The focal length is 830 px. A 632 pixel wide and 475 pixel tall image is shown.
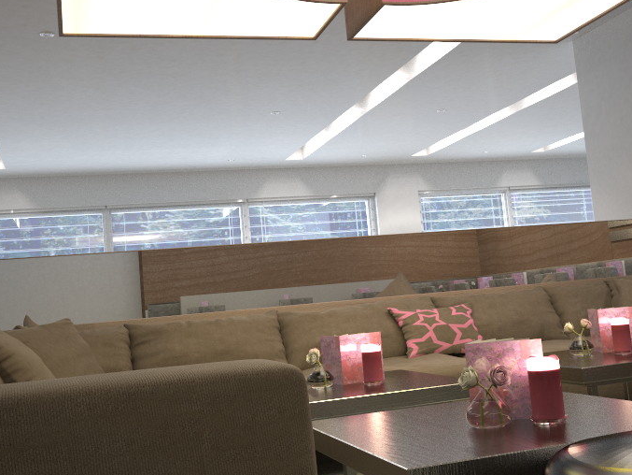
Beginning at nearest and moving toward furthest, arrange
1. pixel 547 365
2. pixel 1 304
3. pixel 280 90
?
1. pixel 547 365
2. pixel 1 304
3. pixel 280 90

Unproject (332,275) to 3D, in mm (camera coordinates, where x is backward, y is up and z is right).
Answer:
(-4198, -191, 86)

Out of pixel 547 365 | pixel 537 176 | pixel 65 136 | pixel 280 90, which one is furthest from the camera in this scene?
pixel 537 176

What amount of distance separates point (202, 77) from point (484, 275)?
3022 mm

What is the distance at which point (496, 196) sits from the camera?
11.8m

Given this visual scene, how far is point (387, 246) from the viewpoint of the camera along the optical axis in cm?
430

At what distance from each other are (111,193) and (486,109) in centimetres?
475

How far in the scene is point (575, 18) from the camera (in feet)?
12.5

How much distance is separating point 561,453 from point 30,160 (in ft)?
28.3

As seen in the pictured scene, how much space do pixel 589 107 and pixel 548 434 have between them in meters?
5.04

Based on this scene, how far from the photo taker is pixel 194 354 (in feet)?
11.8

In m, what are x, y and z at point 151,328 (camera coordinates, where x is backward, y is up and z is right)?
(-3.67, -0.40, -0.72)

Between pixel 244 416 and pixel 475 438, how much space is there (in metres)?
0.81

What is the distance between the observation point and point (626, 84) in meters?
5.64

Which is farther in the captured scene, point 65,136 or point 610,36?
point 65,136

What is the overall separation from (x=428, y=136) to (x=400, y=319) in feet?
19.7

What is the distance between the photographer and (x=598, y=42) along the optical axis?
19.4 ft

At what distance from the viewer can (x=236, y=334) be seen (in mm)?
3711

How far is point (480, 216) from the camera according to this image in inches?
465

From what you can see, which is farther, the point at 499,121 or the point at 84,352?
the point at 499,121

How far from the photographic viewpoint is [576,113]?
8948 millimetres

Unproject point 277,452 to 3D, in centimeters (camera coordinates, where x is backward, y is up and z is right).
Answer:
(-83, -21, -4)

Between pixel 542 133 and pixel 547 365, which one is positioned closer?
pixel 547 365
